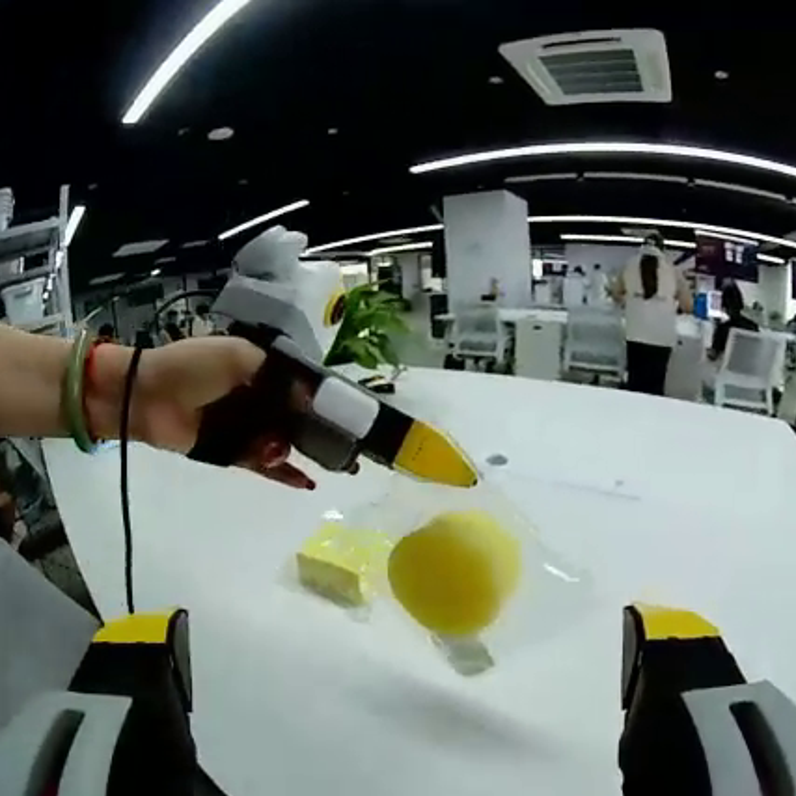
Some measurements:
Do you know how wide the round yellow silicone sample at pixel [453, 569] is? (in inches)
2.9
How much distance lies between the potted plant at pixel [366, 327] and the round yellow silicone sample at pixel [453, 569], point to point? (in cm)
74.6
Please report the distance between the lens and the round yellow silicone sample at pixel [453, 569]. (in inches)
8.1
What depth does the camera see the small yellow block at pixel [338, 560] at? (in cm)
38.1
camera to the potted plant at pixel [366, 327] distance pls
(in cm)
86.5
